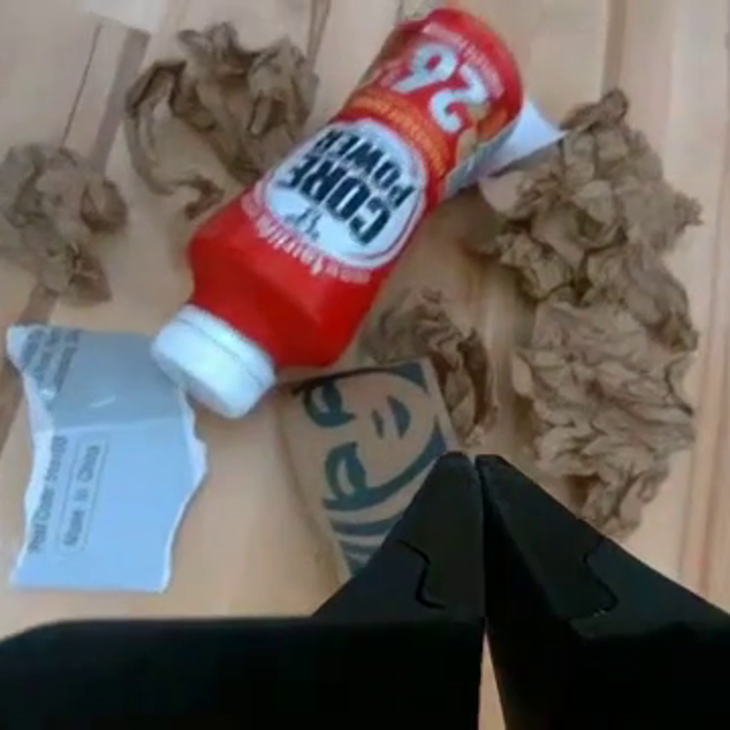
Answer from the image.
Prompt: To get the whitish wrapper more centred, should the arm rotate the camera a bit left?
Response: yes

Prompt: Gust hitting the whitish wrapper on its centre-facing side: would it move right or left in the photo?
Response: left

